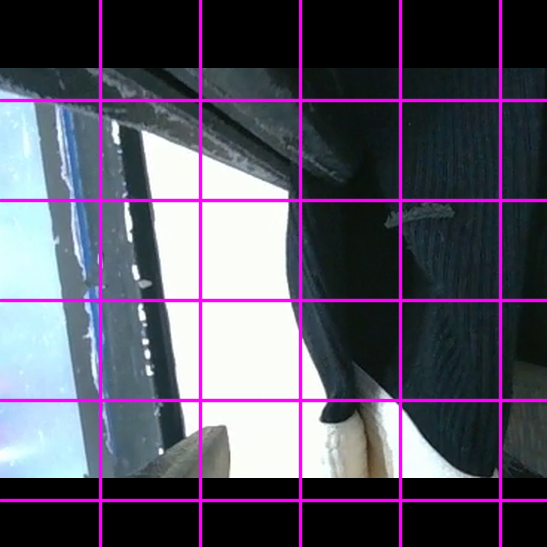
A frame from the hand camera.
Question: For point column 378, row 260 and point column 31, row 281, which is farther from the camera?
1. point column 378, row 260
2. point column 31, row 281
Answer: 2

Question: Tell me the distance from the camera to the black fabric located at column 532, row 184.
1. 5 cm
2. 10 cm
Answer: 2

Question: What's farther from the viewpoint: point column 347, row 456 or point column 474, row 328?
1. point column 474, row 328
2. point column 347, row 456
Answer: 2

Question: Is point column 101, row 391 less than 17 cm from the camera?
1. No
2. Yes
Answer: 1

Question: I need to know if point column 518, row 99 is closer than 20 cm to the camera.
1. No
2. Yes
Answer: 2

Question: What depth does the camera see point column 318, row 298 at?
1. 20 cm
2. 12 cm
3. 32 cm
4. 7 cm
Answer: 2

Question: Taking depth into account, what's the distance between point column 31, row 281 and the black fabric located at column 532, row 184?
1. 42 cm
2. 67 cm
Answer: 1

